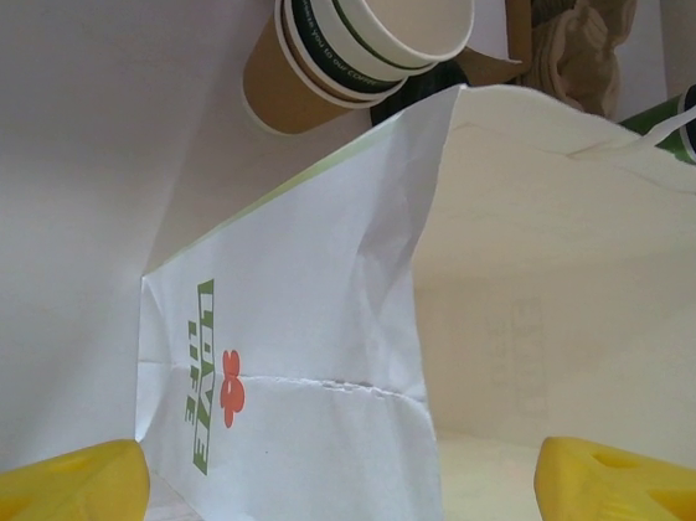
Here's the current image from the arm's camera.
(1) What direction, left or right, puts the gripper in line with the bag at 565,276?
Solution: right
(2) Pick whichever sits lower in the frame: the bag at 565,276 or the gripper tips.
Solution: The gripper tips.
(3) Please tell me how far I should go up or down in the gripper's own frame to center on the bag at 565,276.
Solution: Down 1.8 inches.
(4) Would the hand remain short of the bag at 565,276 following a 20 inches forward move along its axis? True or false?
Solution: False.
